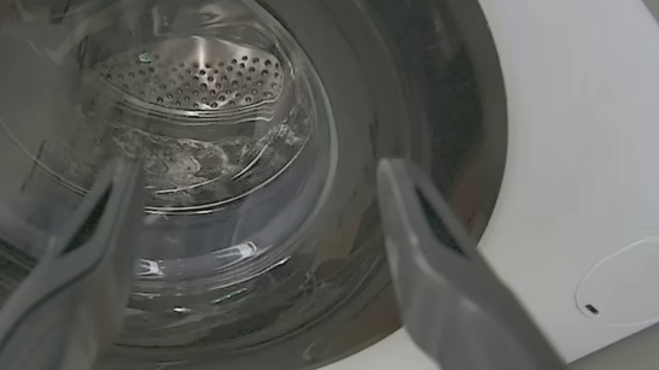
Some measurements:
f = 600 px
### does point (x=284, y=34) sit closer to the lens than point (x=223, y=271) does
yes

### Depth of point (x=12, y=206) from the viewer in cm? Round it. Say it as you would aloud.
forty-seven centimetres

### Could you check if point (x=241, y=146) is closer to the camera than 67 centimetres?
yes

### I'm wondering how far point (x=241, y=146) is from point (x=192, y=319). (Unit: cm) Round it. Say it as you would aloud.
sixteen centimetres

